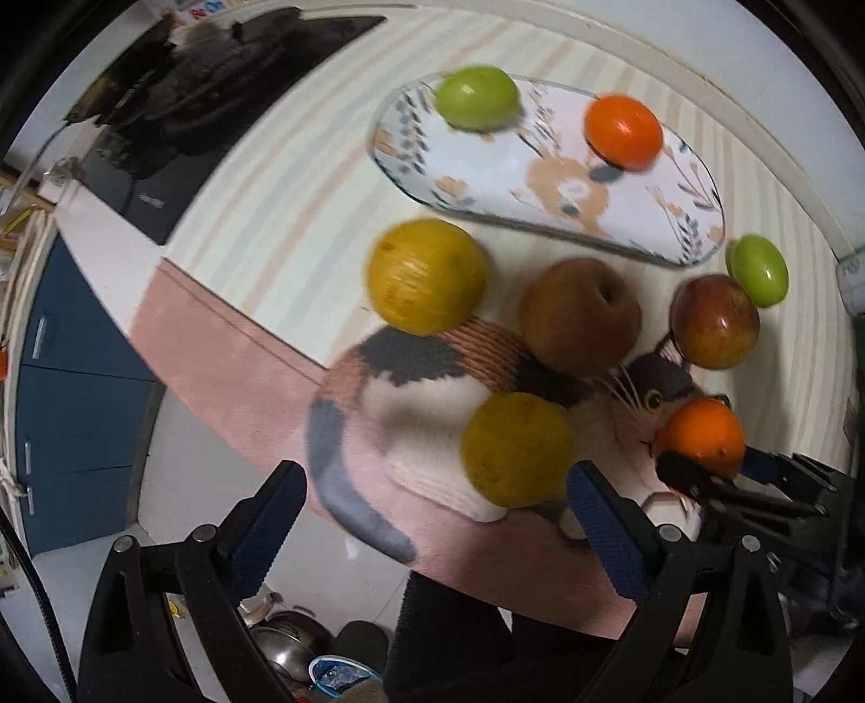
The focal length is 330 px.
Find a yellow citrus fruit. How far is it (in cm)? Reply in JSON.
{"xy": [427, 269], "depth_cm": 14.3}
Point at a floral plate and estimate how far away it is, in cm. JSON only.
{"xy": [536, 174], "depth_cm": 19.8}
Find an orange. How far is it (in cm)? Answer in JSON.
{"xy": [623, 130], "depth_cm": 15.6}
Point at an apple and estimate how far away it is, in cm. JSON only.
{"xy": [713, 316], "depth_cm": 13.9}
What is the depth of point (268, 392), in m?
0.201
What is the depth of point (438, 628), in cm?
32.7
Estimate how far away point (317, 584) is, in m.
0.921
